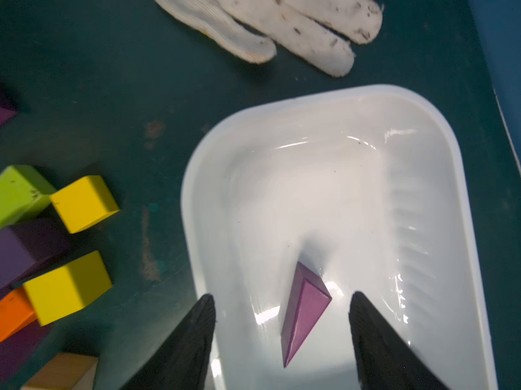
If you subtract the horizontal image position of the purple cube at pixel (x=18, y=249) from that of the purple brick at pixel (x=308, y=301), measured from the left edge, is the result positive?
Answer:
yes
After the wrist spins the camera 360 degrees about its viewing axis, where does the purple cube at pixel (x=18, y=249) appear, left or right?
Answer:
left
